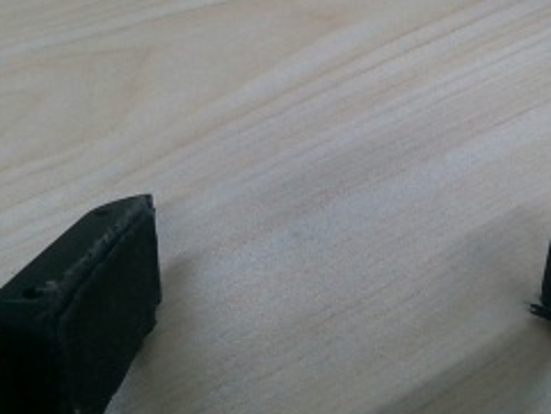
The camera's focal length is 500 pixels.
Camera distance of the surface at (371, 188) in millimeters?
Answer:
around 122 millimeters
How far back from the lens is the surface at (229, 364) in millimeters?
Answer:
around 108 millimeters
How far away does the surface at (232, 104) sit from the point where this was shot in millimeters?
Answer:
around 137 millimeters
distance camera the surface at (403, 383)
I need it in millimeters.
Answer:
around 103 millimeters
